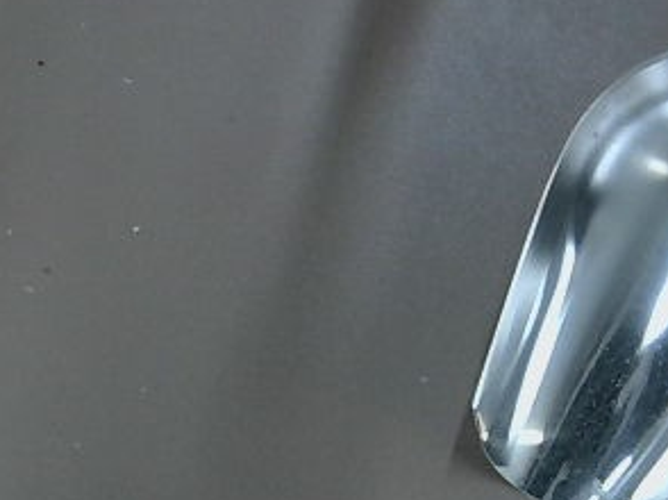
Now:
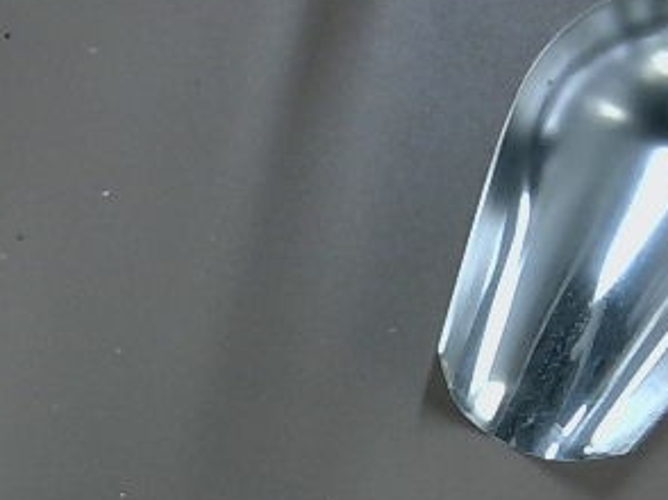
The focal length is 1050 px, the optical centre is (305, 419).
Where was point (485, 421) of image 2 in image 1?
[518, 476]
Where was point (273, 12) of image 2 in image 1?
[314, 48]
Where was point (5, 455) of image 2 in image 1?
[25, 492]
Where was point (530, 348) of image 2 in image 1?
[568, 402]
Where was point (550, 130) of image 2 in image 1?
[597, 182]
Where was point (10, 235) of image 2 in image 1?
[37, 267]
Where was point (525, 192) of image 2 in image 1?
[570, 243]
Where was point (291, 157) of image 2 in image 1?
[327, 198]
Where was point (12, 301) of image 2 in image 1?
[37, 334]
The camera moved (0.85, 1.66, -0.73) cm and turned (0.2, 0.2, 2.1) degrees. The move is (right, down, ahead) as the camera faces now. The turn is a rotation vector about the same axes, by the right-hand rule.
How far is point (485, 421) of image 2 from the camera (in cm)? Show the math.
Same point in image 1: (518, 476)
Lens distortion: small
Without the rotation = (518, 476) rotated by (-0.2, -0.2, -2.1) degrees = (516, 472)
Disparity in y = 472 - 421 = 51 px
Pixels from centre = 472 - 419 = 53 px
Depth = (focal length * move down - pixels from centre * move ahead) / disparity = (1050 * 1.66 - 53 * (-0.73)) / 51 = (1743 - (-38.69)) / 51 = 1781.69 / 51 = 34.9 cm
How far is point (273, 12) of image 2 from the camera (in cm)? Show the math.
Same point in image 1: (314, 48)
Lens distortion: small
Without the rotation = (314, 48) rotated by (-0.2, -0.2, -2.1) degrees = (297, 52)
Disparity in y = 52 - 12 = 40 px
Pixels from centre = 52 - 419 = -367 px
Depth = (focal length * move down - pixels from centre * move ahead) / disparity = (1050 * 1.66 - (-367) * (-0.73)) / 40 = (1743 - 267.91) / 40 = 1475.09 / 40 = 36.9 cm
